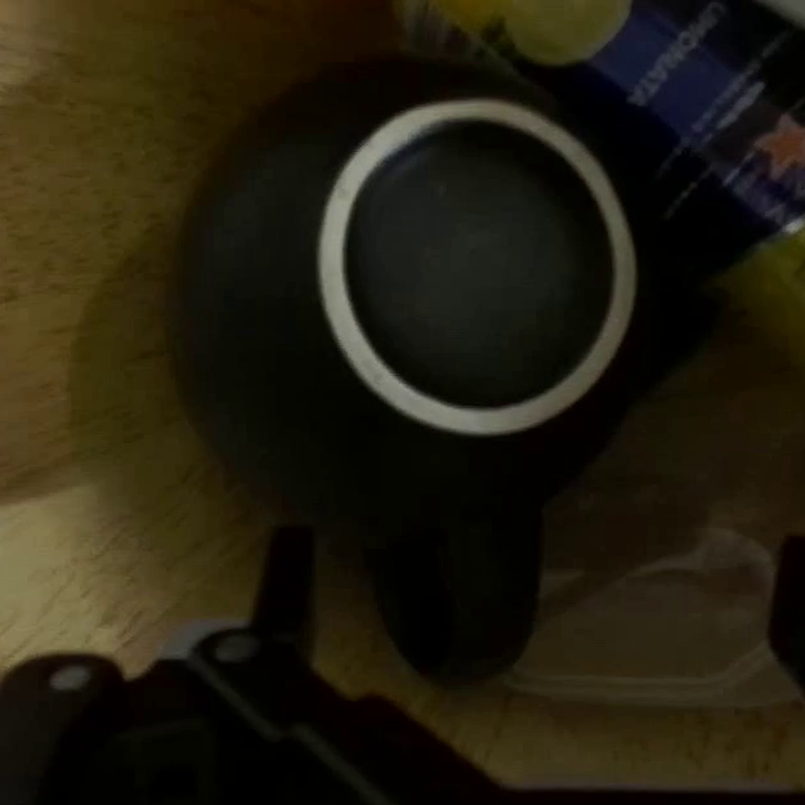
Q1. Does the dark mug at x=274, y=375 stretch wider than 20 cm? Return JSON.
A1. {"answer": false}

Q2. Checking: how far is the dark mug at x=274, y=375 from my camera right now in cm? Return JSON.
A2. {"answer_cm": 17.3}

